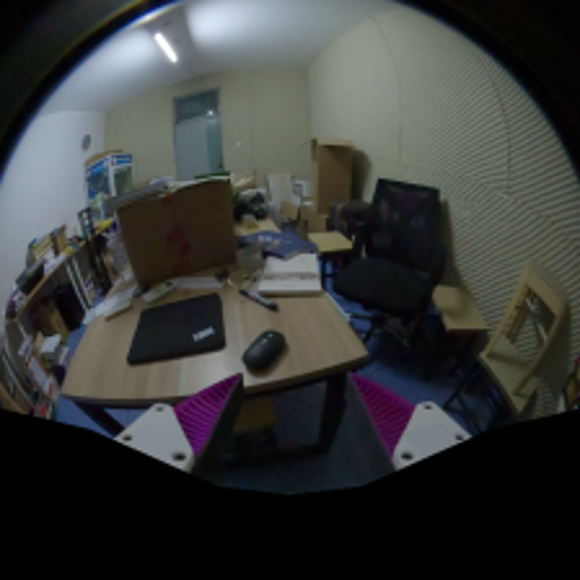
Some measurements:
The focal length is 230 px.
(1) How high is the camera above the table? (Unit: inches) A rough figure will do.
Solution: 14in
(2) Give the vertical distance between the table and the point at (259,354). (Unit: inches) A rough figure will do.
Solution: 1in
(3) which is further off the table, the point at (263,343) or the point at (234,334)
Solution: The point at (263,343)
